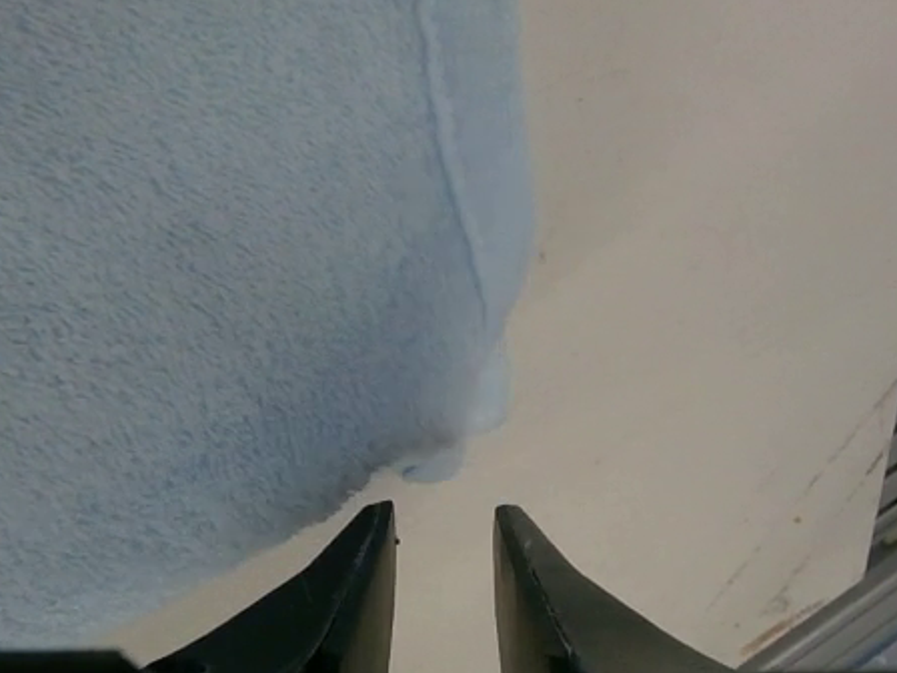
Moving straight along its axis, the tool tip reaches the level of the light blue towel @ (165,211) after 1.2 inches.
The lateral shift required before the jaws line up with the light blue towel is 1.8 inches left.
